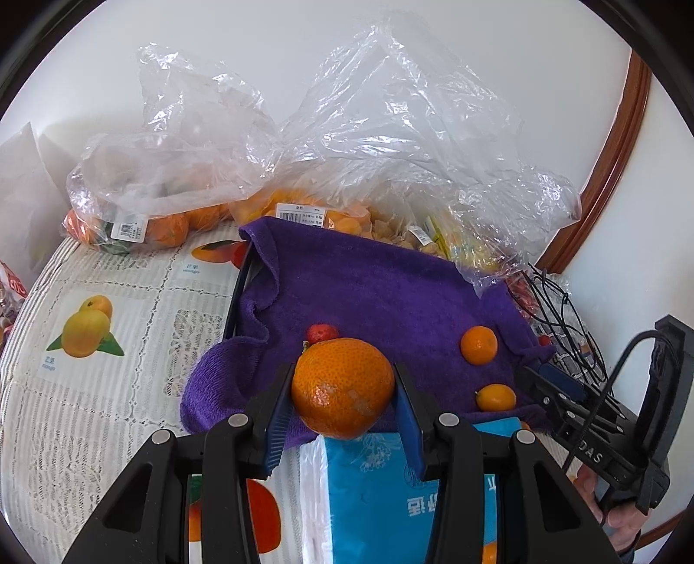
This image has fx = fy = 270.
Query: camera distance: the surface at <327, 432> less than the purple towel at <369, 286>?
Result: Yes
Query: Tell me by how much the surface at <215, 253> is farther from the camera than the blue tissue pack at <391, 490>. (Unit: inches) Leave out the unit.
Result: 6.1
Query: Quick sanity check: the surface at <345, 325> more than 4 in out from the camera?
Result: Yes
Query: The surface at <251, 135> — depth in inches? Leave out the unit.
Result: 6.1
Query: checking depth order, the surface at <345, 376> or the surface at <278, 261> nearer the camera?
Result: surface at <345, 376>
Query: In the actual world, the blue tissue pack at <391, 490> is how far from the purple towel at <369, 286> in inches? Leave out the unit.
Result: 8.4
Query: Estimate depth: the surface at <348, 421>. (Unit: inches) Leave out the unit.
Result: 3.5
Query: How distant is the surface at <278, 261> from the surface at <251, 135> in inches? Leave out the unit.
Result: 4.9
